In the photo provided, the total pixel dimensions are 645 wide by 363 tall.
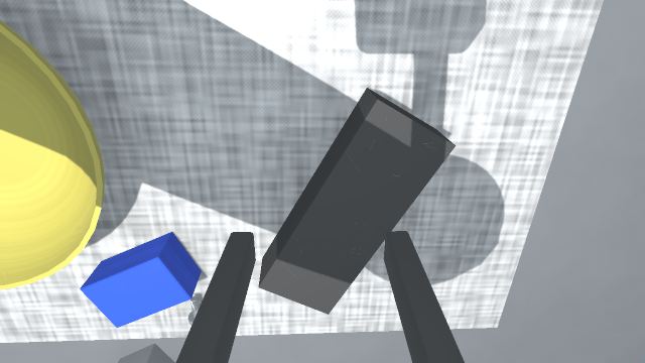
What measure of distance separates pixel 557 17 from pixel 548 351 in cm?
30.1

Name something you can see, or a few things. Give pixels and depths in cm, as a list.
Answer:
- bolt [196, 307]: 28.2 cm
- block [352, 203]: 22.4 cm

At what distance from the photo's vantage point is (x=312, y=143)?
240 mm

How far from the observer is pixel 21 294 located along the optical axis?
277 mm

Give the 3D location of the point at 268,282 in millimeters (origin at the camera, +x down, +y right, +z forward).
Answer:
(69, -37, 246)

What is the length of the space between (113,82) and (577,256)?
1.200ft

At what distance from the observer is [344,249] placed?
238mm

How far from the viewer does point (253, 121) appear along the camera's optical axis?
0.758 ft

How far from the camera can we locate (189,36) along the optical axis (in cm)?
20.8

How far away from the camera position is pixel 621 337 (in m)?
0.345

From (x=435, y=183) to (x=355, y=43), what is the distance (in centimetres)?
11.2

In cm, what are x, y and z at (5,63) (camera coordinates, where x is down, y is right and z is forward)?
(-6.6, -17.6, 20.1)

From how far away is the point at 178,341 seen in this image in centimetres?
30.9

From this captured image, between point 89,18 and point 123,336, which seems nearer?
point 89,18

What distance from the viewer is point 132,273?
0.238m

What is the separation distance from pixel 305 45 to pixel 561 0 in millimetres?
153

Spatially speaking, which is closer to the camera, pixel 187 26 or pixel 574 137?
pixel 187 26

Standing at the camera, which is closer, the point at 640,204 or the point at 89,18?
the point at 89,18
